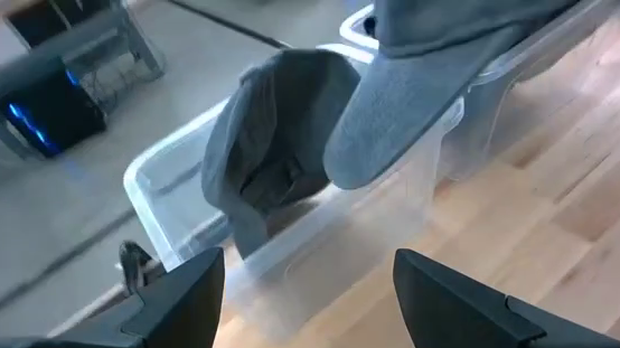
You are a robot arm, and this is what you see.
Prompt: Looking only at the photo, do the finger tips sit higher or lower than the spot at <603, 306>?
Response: higher

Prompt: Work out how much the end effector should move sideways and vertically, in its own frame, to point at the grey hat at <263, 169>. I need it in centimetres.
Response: 2.9 centimetres left, 3.3 centimetres down

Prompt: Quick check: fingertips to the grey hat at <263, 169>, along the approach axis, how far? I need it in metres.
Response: 0.249 metres

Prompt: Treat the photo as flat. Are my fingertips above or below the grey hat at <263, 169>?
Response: below

